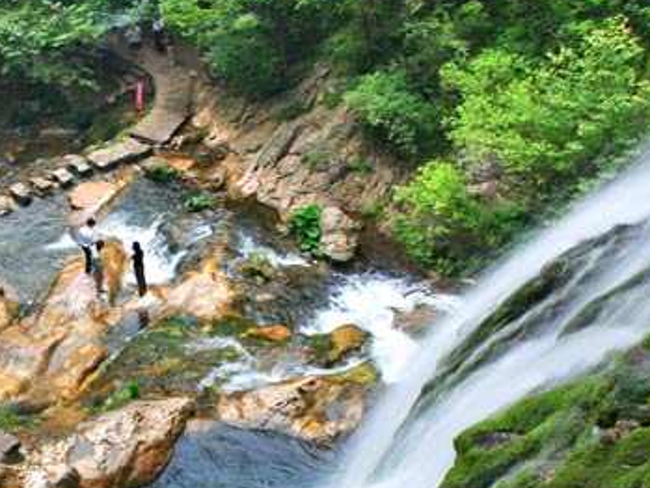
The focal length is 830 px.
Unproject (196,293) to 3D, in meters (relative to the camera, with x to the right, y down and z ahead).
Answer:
(-2.48, 0.94, 15.63)

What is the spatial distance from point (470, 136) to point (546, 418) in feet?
28.2

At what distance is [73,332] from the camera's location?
1502cm

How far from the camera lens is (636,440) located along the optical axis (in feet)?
18.6

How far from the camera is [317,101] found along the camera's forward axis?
2208cm

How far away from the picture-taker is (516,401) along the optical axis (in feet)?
26.6

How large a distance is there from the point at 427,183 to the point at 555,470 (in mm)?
10321

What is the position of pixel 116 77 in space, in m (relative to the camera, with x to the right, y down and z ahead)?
(-7.21, -5.76, 28.00)

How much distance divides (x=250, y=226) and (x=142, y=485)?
9479 mm

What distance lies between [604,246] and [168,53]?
70.2 ft

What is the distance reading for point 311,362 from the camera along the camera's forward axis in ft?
45.9

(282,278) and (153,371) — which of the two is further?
(282,278)

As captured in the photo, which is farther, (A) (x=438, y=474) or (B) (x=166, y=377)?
(B) (x=166, y=377)

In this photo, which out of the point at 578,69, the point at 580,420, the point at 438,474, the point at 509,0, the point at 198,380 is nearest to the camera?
the point at 580,420

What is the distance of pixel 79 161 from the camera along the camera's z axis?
22995mm

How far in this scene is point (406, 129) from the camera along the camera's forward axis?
18727 mm

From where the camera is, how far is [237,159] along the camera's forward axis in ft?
74.8

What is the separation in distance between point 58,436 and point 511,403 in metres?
6.35

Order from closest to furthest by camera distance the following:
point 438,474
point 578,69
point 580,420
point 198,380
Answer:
point 580,420 < point 438,474 < point 198,380 < point 578,69

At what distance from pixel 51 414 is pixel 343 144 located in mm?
10859

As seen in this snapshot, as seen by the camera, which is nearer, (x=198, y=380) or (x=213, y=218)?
(x=198, y=380)

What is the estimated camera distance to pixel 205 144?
79.3 feet

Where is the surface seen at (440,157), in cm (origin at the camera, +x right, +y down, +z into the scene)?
(235, -183, 1862)
